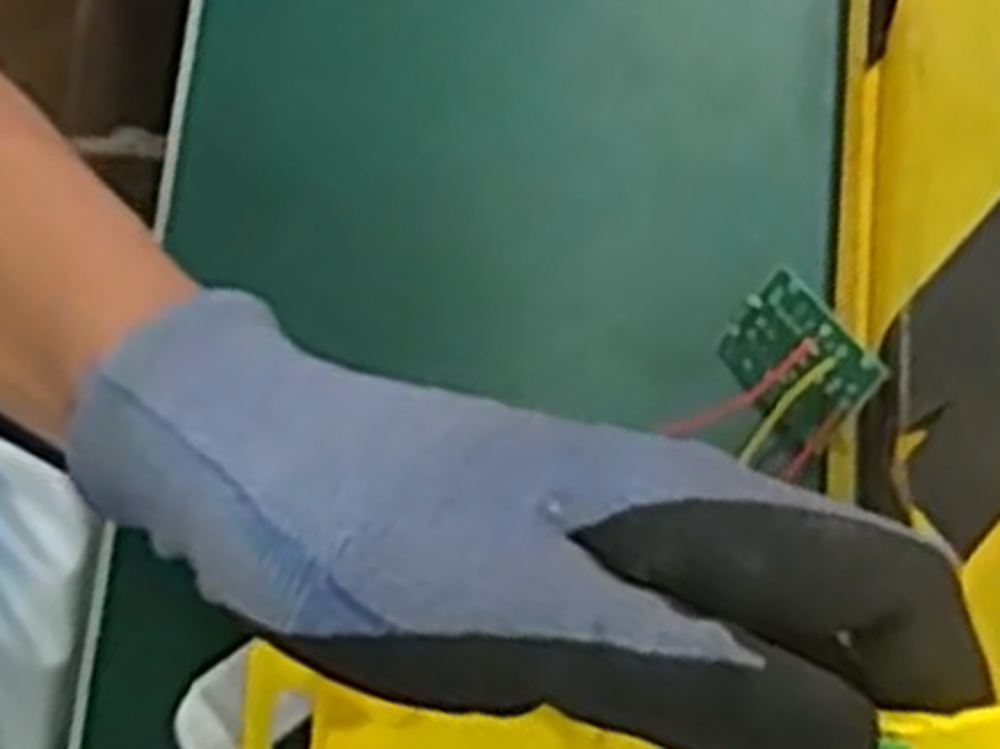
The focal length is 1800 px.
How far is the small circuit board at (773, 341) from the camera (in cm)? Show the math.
Endpoints: (743, 302), (849, 413)
Actual size ≈ 3.4 cm
Apparent size = √((849 - 743)² + (413 - 302)²) = 153 px
Distance = focal length × actual size / apparent size = 1800 × 3.4 / 153 = 40.0 cm
